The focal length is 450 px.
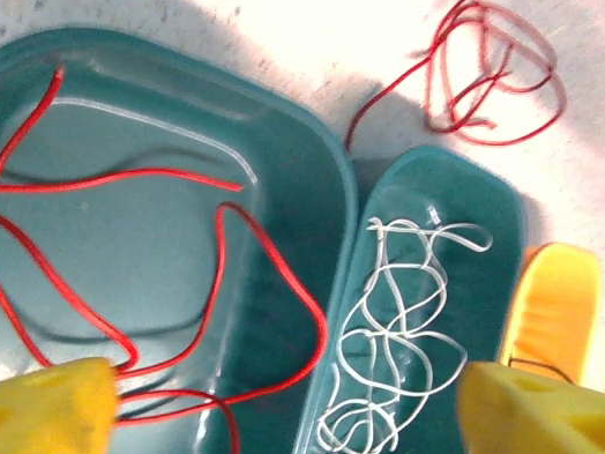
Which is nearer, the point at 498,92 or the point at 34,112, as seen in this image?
the point at 34,112

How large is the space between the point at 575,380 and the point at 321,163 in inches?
14.28

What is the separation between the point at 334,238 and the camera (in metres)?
0.217

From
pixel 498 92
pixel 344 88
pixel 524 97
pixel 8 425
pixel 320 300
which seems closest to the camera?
pixel 8 425

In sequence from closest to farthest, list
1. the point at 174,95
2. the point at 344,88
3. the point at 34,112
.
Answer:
the point at 34,112, the point at 174,95, the point at 344,88

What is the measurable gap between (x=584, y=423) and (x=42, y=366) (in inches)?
8.13

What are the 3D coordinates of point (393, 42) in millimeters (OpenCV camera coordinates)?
(61, -125, 304)

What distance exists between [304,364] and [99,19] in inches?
7.30

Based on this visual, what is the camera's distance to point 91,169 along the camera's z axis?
0.647 feet

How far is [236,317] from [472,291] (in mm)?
184

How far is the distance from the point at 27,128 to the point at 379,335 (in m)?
0.261

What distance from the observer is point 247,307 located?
25.2 centimetres

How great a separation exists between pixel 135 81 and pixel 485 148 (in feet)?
1.010

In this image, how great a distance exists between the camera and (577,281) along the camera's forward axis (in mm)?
422

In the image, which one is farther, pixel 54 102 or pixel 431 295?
pixel 431 295

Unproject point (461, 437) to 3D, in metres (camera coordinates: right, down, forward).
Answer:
(0.112, 0.149, 0.324)

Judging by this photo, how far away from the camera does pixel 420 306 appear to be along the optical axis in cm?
35.3

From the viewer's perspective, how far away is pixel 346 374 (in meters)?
0.321

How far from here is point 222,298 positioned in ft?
0.813

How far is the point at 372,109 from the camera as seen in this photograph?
0.302 metres

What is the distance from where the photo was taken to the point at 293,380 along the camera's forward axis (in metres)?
0.218

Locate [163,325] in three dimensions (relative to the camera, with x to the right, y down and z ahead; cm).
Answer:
(-7.2, 5.1, 23.0)

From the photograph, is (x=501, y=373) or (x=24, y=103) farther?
(x=24, y=103)
